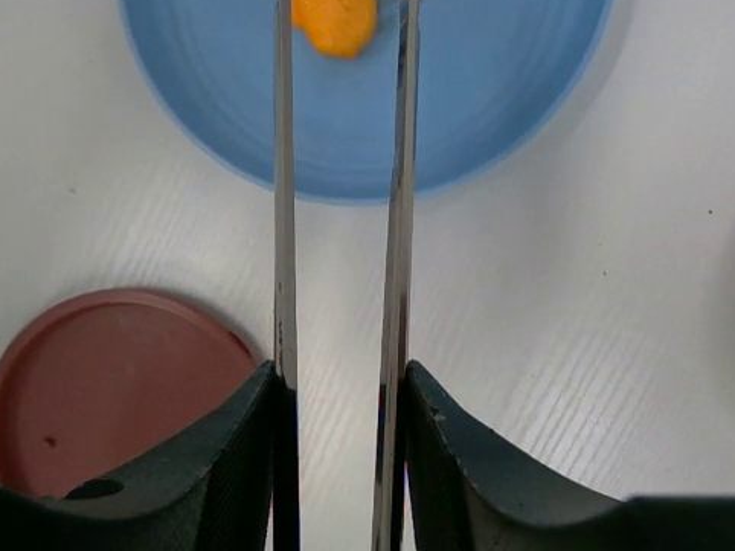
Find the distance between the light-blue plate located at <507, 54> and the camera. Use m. 0.255
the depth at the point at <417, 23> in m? 0.257
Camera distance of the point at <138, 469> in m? 0.081
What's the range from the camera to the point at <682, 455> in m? 0.263
